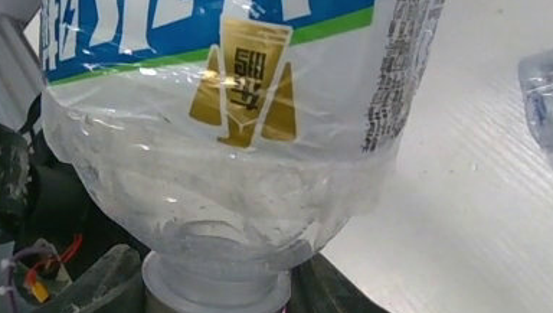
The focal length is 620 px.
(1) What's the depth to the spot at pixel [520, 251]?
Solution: roughly 37.1 centimetres
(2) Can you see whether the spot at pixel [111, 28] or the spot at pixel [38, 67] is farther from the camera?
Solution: the spot at pixel [38, 67]
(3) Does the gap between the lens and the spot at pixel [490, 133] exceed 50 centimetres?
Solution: no
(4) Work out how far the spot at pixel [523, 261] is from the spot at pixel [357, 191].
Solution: roughly 30.7 centimetres
